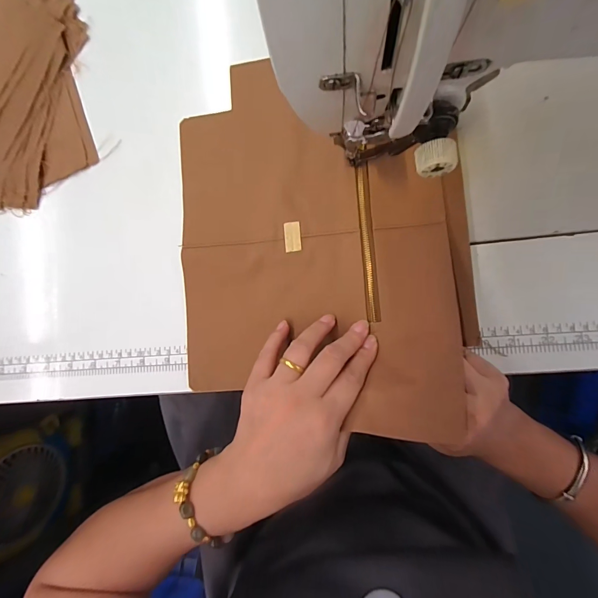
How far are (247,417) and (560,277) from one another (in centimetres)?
27.7

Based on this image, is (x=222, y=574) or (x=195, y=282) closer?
(x=195, y=282)

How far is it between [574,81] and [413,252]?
19.9cm

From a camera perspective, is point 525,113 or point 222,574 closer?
point 525,113

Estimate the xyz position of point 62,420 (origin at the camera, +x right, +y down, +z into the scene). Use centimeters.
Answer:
(-57.0, 29.3, 79.6)

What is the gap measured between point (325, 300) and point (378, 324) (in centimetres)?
5.1

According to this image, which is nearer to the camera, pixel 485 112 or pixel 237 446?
pixel 237 446

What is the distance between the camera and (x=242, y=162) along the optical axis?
32.1cm

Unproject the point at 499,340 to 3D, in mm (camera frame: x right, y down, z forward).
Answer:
(168, 35, 277)

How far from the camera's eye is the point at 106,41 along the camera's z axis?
1.148ft

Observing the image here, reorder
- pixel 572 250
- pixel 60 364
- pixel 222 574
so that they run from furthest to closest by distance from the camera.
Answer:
1. pixel 222 574
2. pixel 60 364
3. pixel 572 250

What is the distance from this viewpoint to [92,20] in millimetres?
351

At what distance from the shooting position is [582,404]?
25.84 inches

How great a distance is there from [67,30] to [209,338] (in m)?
0.356

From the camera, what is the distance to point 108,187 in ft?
1.138

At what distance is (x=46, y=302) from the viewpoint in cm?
36.5

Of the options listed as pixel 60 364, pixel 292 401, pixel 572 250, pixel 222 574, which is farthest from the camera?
pixel 222 574

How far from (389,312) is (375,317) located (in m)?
0.013

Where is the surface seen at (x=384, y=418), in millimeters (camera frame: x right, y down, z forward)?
(62, 87, 238)

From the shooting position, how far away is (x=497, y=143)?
0.941 feet

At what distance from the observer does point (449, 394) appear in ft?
0.774

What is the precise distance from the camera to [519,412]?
0.285m

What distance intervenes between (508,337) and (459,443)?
10.1cm
